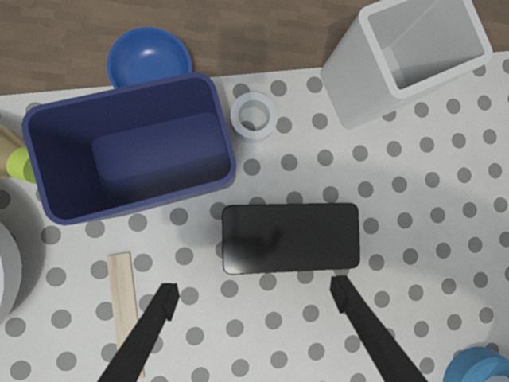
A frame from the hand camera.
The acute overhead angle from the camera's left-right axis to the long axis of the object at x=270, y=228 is 1°.
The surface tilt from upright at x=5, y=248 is 14°.
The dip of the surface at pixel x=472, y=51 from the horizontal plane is 90°.
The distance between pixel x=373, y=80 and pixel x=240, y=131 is 12 cm.
